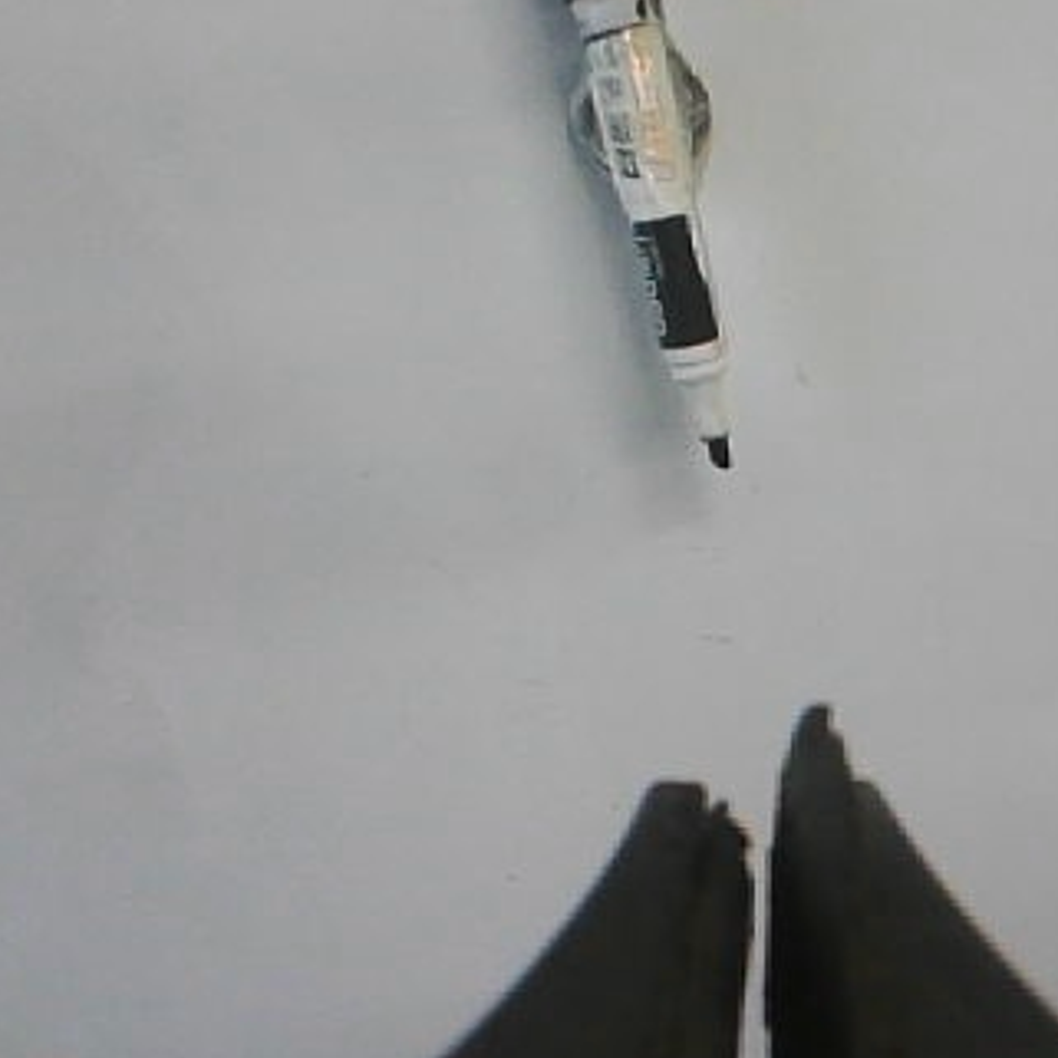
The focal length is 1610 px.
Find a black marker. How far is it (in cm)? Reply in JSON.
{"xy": [644, 103], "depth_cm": 33.6}
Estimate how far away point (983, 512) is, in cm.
40.1
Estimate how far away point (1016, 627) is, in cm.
41.2
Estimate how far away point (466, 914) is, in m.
0.423
